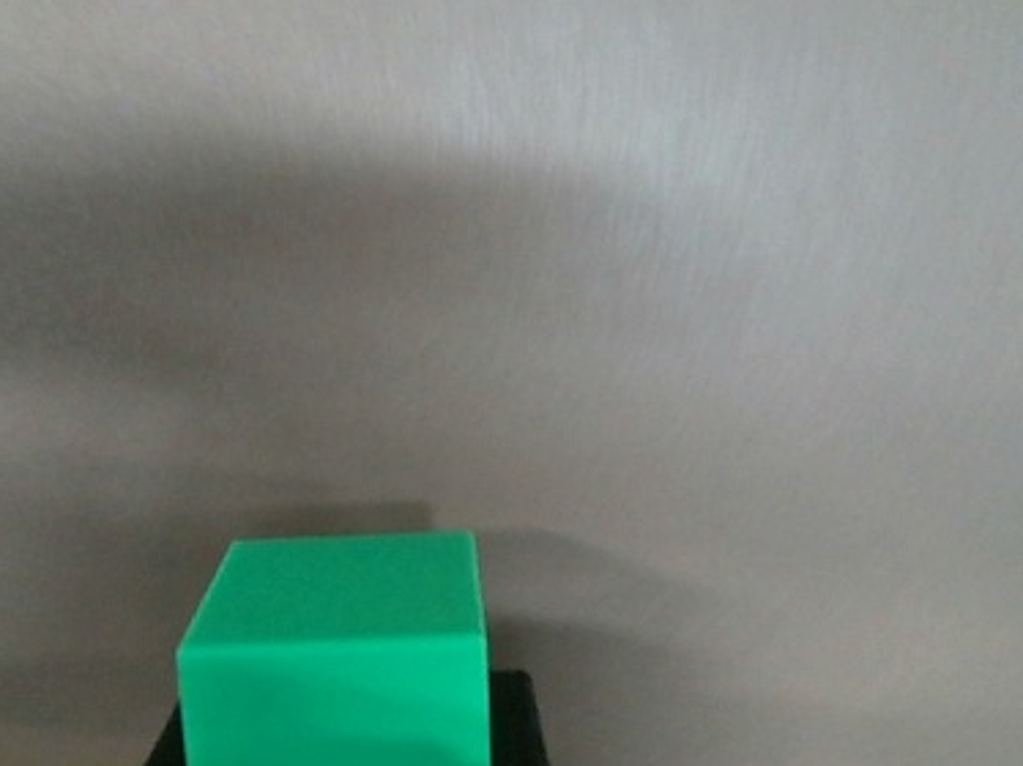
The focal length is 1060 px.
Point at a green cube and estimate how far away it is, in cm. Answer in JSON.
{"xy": [335, 663], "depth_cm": 11.7}
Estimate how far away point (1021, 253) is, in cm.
15.4
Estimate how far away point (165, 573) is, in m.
0.16
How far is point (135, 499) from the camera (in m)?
0.16
